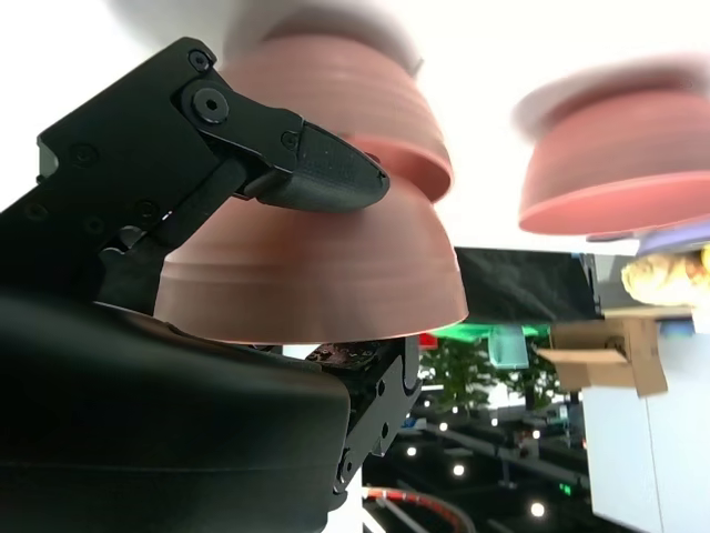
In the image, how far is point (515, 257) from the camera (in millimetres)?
870

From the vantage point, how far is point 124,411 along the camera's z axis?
0.188ft

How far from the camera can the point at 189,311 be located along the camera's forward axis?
11.7 centimetres

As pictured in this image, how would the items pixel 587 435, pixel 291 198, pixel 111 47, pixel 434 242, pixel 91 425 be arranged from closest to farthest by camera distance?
pixel 91 425 < pixel 291 198 < pixel 434 242 < pixel 111 47 < pixel 587 435

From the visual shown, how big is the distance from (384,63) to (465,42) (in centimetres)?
4.0

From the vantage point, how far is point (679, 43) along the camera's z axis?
0.623 ft

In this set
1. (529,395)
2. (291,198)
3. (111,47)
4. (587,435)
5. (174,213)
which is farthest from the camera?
(529,395)

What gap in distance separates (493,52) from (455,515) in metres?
5.043

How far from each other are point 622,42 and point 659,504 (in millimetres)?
2207

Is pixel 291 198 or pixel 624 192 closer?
pixel 291 198

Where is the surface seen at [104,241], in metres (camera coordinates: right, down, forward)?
(-0.040, -0.004, 0.068)

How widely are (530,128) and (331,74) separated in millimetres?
165

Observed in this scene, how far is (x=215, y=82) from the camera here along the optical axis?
83 mm

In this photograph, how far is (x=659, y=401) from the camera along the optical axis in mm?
1766

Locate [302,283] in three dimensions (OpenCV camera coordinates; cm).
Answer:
(-1.4, 0.4, 11.5)

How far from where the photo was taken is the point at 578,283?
3.007 ft

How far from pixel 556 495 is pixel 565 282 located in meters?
4.484

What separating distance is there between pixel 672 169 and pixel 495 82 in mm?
92

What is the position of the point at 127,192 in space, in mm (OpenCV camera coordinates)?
(-37, -12, 70)

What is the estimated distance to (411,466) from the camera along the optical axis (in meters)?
5.589

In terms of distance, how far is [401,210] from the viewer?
13.4cm

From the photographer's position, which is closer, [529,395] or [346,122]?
[346,122]

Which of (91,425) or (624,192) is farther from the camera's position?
(624,192)
